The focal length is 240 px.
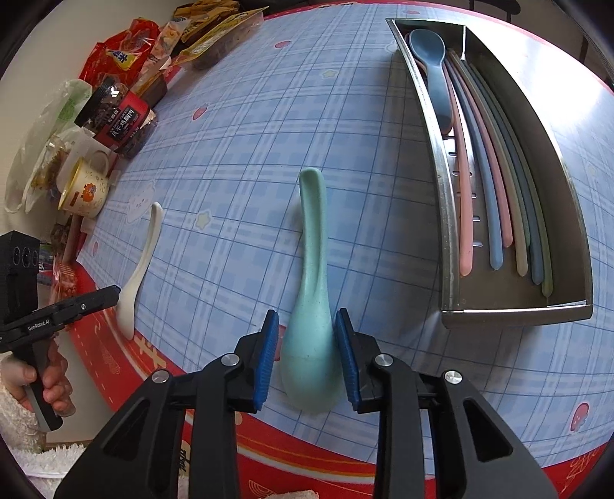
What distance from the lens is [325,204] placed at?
144mm

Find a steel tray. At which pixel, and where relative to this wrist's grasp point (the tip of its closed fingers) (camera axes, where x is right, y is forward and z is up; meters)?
[445,214], offset (0.058, -0.042, 0.054)

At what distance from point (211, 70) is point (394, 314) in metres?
0.447

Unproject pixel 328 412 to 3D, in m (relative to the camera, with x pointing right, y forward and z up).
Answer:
(0.014, 0.119, -0.094)

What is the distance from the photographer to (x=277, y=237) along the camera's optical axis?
0.159 meters

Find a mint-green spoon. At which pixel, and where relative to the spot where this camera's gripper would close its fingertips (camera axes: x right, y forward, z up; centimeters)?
(313,303), offset (0.3, -0.1, 1.0)

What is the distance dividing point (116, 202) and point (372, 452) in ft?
1.423

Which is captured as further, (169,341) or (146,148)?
(146,148)

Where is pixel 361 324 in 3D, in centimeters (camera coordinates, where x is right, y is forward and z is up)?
(3.1, 12.7, -3.9)

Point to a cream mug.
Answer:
(86, 188)

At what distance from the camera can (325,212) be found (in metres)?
0.144

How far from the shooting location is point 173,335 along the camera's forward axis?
0.561 ft

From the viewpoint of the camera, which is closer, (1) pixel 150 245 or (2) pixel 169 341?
(2) pixel 169 341

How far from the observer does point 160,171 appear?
0.241 metres

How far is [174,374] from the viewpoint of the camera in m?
0.162

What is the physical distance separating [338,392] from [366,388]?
0.057 metres

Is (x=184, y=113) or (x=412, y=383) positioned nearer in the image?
(x=412, y=383)

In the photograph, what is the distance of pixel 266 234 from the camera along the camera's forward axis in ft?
0.533

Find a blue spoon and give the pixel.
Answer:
(433,69)

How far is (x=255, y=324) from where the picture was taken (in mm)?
148

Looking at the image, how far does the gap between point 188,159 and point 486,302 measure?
29.3 centimetres

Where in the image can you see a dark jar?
(118, 119)
